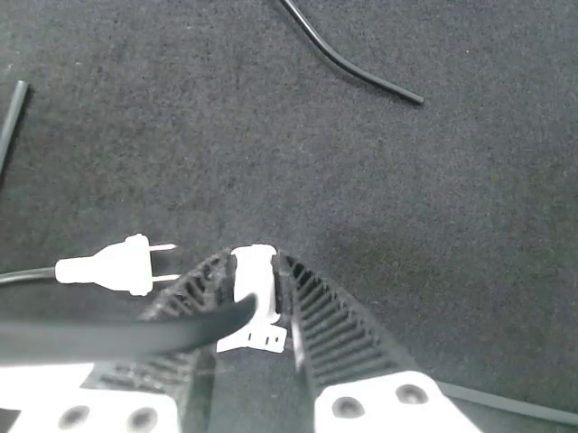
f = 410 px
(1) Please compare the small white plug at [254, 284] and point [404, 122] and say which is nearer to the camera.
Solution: small white plug at [254, 284]
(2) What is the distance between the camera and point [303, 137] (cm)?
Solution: 18.8
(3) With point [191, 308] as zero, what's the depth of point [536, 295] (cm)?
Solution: 7.2
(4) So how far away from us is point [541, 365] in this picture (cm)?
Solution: 17.3
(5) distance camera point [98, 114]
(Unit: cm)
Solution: 18.9
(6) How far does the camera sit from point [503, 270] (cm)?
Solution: 17.9
